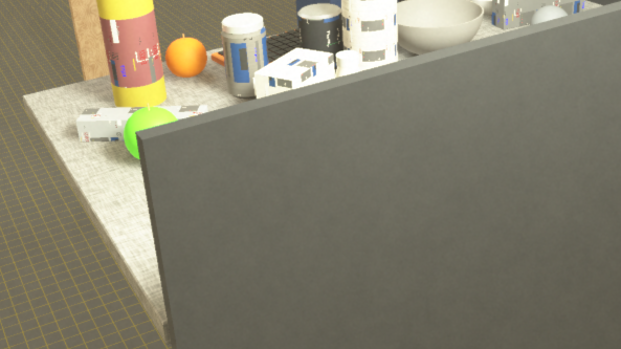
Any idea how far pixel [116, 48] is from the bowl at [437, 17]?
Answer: I get 0.60 metres.
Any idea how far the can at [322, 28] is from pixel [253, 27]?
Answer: I get 0.13 metres.
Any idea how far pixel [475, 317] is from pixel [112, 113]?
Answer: I get 0.63 metres.
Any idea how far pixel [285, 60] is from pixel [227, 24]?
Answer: I get 0.12 metres.
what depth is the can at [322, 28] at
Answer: 1.42 metres or so.
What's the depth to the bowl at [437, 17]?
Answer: Roughly 1.60 metres from the viewpoint.
